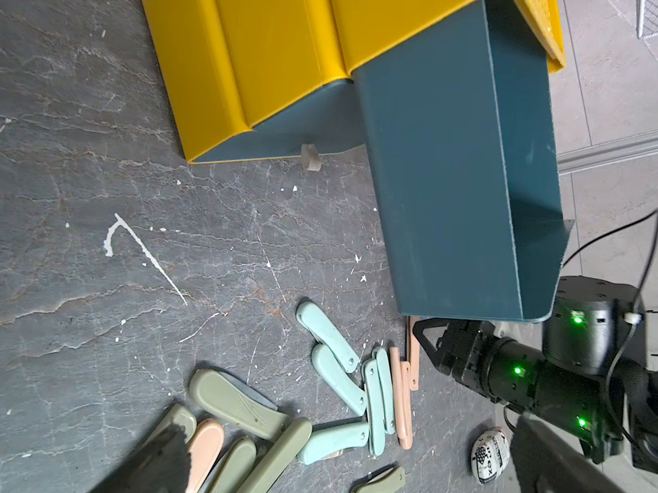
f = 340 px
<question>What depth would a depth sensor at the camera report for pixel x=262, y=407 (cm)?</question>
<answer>roughly 26.8 centimeters</answer>
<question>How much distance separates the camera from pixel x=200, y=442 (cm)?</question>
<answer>roughly 22.9 centimeters</answer>
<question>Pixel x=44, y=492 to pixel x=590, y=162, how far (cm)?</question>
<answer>roughly 95.2 centimeters</answer>
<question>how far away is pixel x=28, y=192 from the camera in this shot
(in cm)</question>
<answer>roughly 19.2 centimeters</answer>
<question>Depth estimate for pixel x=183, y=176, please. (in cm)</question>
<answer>roughly 25.4 centimeters</answer>
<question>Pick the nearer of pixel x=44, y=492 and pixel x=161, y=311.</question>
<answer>pixel x=44, y=492</answer>
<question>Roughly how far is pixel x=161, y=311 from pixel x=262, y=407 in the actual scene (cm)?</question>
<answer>roughly 10.5 centimeters</answer>
